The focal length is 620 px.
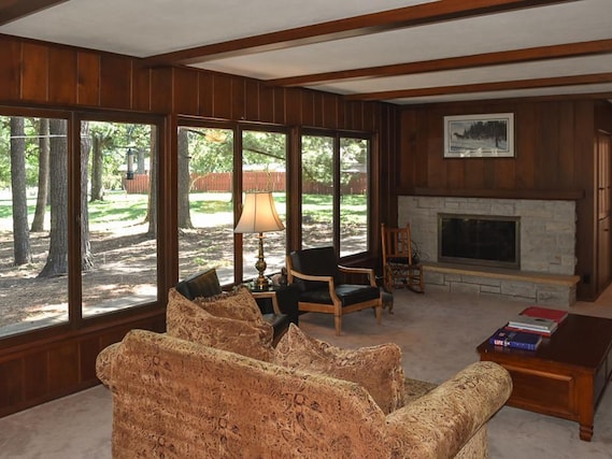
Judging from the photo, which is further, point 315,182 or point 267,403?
point 315,182

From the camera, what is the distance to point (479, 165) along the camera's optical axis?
7924 millimetres

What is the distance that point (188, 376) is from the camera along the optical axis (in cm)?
256

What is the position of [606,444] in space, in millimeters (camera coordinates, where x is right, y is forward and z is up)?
(1706, 3499, -1223)

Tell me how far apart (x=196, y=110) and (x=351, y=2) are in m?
2.42

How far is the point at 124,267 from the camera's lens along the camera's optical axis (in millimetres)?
4935

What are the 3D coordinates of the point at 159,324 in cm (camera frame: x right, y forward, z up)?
(-121, 511, -78)

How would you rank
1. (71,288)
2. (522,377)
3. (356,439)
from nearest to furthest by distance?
(356,439) → (522,377) → (71,288)

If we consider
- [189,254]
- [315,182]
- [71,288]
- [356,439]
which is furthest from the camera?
[315,182]

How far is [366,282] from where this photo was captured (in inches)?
300

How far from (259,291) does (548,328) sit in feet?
7.94

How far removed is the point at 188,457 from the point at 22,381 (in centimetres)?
203

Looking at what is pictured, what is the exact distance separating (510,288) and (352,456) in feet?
19.3

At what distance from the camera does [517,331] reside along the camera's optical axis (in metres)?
4.14

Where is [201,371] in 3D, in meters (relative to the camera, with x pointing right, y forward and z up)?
(-0.42, 2.50, -0.57)

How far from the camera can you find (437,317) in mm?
6476

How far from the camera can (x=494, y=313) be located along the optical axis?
22.0 feet

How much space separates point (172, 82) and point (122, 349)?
2832 mm

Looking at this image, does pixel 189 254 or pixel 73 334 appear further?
pixel 189 254

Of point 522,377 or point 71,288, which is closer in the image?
point 522,377

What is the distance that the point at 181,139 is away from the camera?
5.33 metres

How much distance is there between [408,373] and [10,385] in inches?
110

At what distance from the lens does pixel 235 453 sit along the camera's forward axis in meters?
2.41
